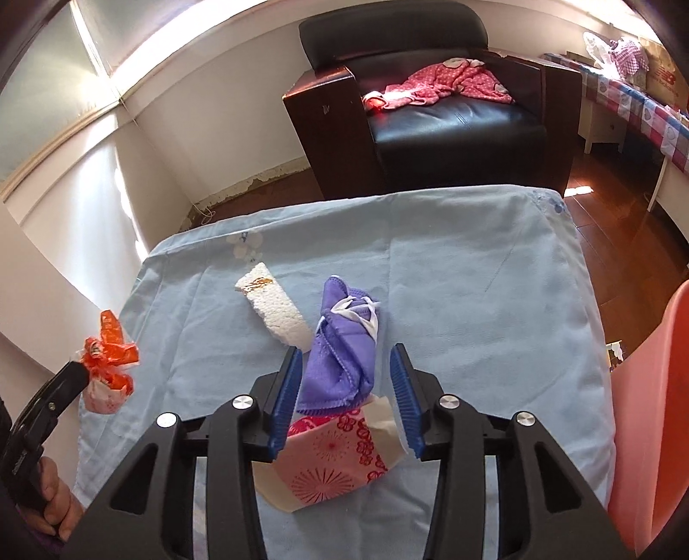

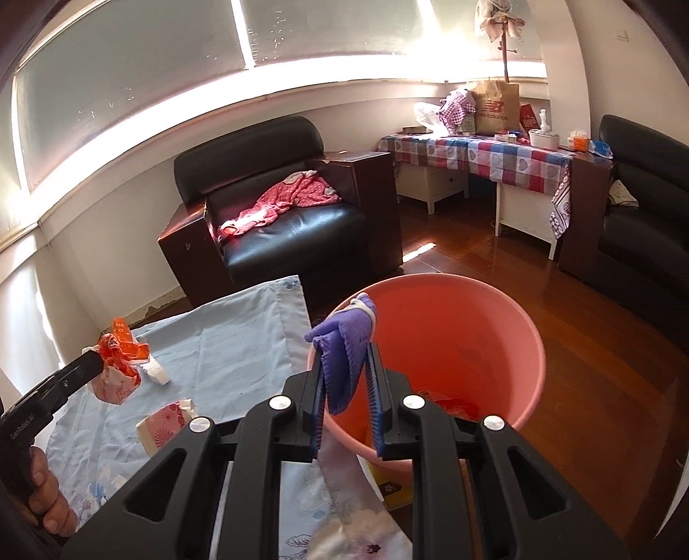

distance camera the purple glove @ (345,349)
About 10.2 cm.
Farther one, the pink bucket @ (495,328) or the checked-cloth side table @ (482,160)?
The checked-cloth side table is farther.
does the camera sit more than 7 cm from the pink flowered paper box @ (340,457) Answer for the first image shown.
yes
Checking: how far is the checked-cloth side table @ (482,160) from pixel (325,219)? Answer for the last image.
Best guess: 86.5 cm.
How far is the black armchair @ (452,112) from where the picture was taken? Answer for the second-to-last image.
The black armchair @ (452,112) sits about 62.2 cm away.
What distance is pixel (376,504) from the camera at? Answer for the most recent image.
Estimated at 15.5 cm.
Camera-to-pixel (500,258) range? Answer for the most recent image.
Its depth is about 114.0 cm.
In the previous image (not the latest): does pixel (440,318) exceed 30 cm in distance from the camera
no
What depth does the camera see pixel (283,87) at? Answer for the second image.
The depth is 118.9 cm.
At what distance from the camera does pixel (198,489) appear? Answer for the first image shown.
Depth: 13.0 cm.
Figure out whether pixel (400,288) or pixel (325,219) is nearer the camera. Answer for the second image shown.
It's pixel (400,288).
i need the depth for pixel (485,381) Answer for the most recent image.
29.9 cm.
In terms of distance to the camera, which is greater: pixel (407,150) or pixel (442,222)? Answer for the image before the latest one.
Pixel (407,150) is the farther one.
